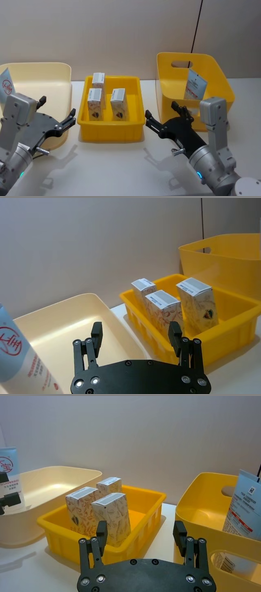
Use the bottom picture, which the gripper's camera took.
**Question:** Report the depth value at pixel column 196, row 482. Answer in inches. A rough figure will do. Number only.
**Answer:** 16

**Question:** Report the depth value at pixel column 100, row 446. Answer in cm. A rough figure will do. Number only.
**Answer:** 55

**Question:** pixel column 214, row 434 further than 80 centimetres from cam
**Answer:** No

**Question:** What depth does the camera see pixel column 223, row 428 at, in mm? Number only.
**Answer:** 396

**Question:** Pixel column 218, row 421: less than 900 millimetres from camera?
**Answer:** Yes

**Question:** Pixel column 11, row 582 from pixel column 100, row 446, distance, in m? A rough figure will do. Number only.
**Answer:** 0.43

